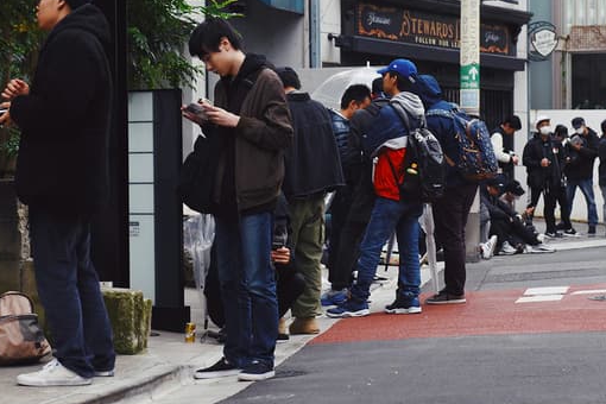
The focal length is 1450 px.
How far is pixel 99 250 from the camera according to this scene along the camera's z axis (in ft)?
30.5

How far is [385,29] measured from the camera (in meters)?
24.6

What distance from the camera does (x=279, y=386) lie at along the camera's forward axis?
7.68 meters

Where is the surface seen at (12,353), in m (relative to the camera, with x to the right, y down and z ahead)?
(-1.57, 0.82, 7.94)

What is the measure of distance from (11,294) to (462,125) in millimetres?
4662

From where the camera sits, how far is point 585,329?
372 inches

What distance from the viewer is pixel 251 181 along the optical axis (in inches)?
303

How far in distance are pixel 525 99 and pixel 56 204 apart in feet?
80.3

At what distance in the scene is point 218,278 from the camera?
9.28 metres

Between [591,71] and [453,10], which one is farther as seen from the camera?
[591,71]

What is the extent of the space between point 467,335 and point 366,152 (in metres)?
2.28

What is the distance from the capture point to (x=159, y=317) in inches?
398

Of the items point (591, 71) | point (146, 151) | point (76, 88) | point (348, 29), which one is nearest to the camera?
point (76, 88)

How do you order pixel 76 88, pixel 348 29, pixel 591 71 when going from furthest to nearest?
1. pixel 591 71
2. pixel 348 29
3. pixel 76 88

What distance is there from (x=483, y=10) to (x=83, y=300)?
21167 millimetres

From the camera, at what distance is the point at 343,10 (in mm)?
23501

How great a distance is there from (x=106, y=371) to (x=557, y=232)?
52.0ft

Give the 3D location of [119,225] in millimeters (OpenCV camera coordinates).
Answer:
(-1155, 146, 9221)

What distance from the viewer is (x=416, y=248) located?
37.5 ft

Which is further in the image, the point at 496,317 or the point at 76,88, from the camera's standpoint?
the point at 496,317

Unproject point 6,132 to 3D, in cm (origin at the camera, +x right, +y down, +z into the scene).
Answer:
(-197, -46, 977)

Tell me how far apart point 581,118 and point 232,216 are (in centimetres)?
1756

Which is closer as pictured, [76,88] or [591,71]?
[76,88]
